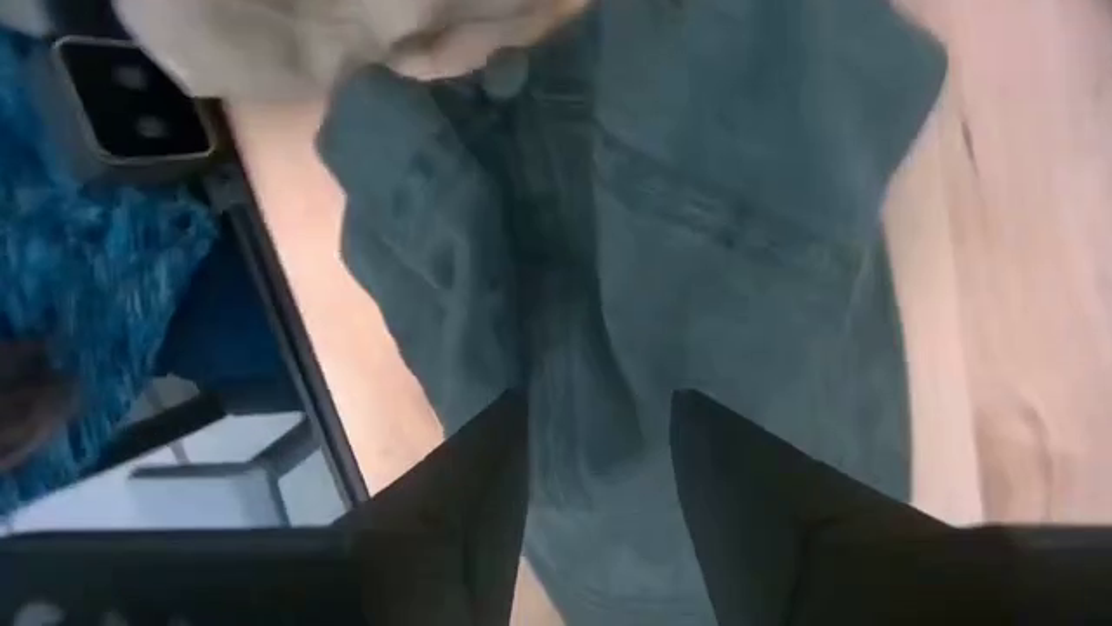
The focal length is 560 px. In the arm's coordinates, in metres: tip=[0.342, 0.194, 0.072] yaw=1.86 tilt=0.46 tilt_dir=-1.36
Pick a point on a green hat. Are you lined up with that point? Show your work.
Green hat: pixel (697, 226)
Where the gripper would land: (684, 318)
Gap right in the picture ≈ 0.002 m
Gap up in the picture ≈ 0.027 m
Picture right, in the arm's axes = (cos(yaw), sin(yaw)) = (cos(1.86), sin(1.86)) = (-0.285, 0.958)
Picture up, in the arm's axes = (-sin(yaw), cos(yaw)) = (-0.958, -0.285)
Move = gap right * picture right + gap up * picture up = 0.002 * (-0.285, 0.958) + 0.027 * (-0.958, -0.285) = (-0.026, -0.006) m
Goal = tip + move = (0.342, 0.194) + (-0.026, -0.006) = (0.316, 0.188) m
Distance to move = sqrt((-0.026)^2 + (-0.006)^2) = 0.027 m
Lined up (within 0.02 m)? 0.027 >= 0.02, so no
